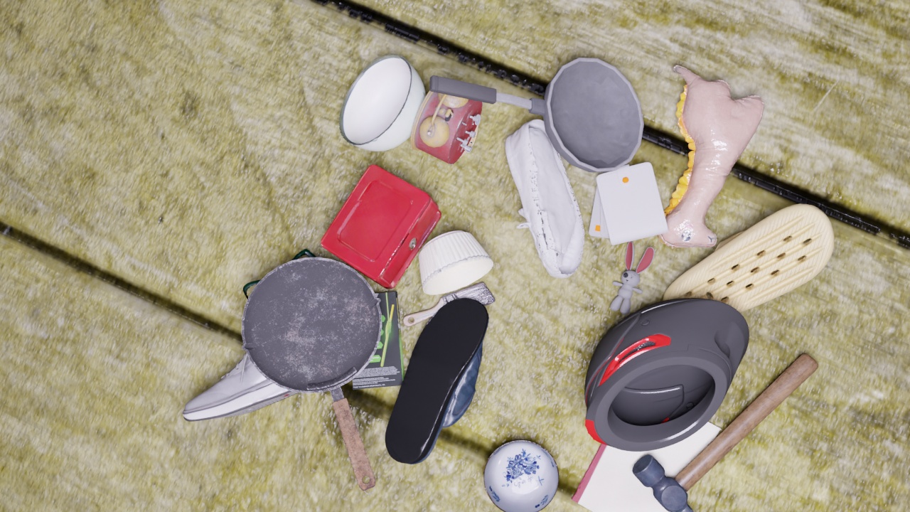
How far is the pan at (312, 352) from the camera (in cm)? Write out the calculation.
Opposite edges: (367, 281), (358, 485)
Actual span parallel to the image plane ≈ 29.9 cm
Span in pixels = sqrt((367 - 358)^2 + (485 - 281)^2) = 204 px
Focal length ≈ 650 px
Distance from the camera = focal length * actual span / span in pixels = 650 * 29.9 / 204 = 95.3 cm
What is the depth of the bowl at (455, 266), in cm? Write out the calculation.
Opposite edges: (422, 289), (493, 261)
Actual span parallel to the image plane ≈ 11.7 cm
Span in pixels = sqrt((493 - 422)^2 + (289 - 261)^2) = 76 px
Distance from the camera = focal length * actual span / span in pixels = 650 * 11.7 / 76 = 100.1 cm
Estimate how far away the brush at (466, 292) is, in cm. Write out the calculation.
Opposite edges: (402, 320), (493, 295)
Actual span parallel to the image plane ≈ 15.1 cm
Span in pixels = sqrt((493 - 402)^2 + (320 - 295)^2) = 94 px
Distance from the camera = focal length * actual span / span in pixels = 650 * 15.1 / 94 = 104.4 cm
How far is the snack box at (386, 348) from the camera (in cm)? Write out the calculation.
Opposite edges: (378, 292), (383, 387)
Actual span parallel to the image plane ≈ 15.1 cm
Span in pixels = sqrt((383 - 378)^2 + (387 - 292)^2) = 95 px
Distance from the camera = focal length * actual span / span in pixels = 650 * 15.1 / 95 = 103.3 cm
